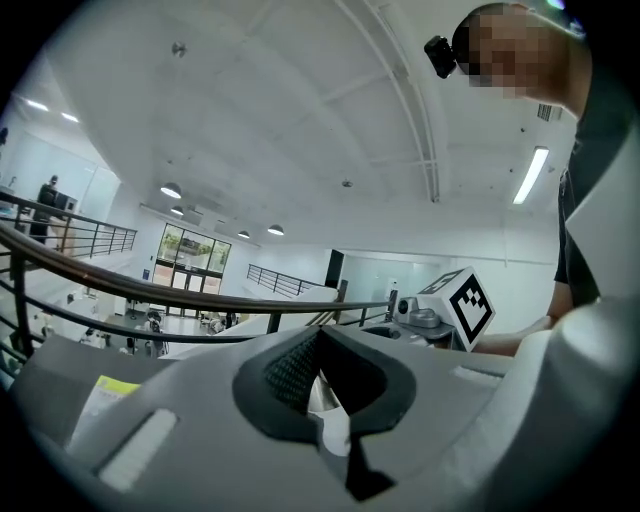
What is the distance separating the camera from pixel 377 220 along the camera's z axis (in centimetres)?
377.2

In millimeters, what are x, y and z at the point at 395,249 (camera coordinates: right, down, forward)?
(1814, -47, 3357)

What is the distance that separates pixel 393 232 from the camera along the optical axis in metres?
3.45

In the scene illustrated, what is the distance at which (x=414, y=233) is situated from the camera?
10.227ft

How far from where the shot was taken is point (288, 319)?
2.45 m

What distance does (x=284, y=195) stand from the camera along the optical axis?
472.2 centimetres

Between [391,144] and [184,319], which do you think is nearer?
[391,144]

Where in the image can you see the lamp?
(328,406)

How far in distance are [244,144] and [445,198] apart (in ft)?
15.34

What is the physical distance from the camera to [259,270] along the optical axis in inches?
254.40

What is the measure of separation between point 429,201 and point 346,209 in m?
2.30

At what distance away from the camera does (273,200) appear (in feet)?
16.72

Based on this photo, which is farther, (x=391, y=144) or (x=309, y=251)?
(x=309, y=251)

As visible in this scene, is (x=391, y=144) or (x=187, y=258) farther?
(x=187, y=258)

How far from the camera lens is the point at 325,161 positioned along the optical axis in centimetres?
301.9

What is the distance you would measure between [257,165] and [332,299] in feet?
12.89

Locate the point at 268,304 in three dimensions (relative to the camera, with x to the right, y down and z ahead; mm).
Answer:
(-304, 320, 854)

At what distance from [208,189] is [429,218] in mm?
6876
